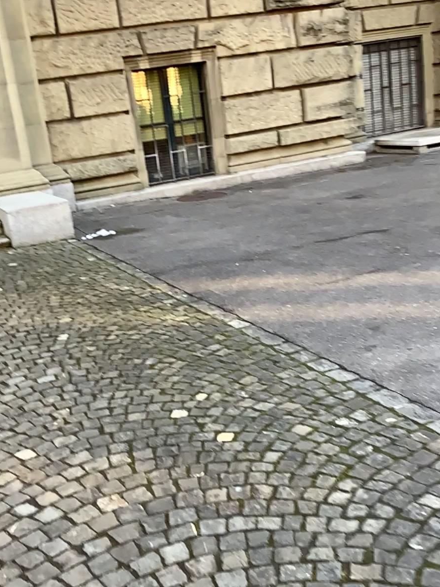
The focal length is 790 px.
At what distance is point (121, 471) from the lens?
10.2 feet

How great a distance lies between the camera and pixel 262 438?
3272mm

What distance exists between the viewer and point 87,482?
3055 millimetres

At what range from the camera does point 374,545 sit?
97.3 inches

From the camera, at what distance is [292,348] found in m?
4.26

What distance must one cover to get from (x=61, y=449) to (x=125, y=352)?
1167mm

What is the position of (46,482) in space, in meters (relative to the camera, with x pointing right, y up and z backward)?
(-0.69, -0.75, -3.09)

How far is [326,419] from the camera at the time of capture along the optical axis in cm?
339

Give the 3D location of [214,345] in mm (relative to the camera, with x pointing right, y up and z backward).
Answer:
(-31, -291, -4444)

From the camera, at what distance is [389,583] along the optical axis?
2.29 metres

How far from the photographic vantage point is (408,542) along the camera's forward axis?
2472 millimetres

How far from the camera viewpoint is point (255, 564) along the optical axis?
244cm

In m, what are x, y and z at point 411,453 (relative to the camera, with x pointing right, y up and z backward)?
(0.73, -0.61, -3.04)
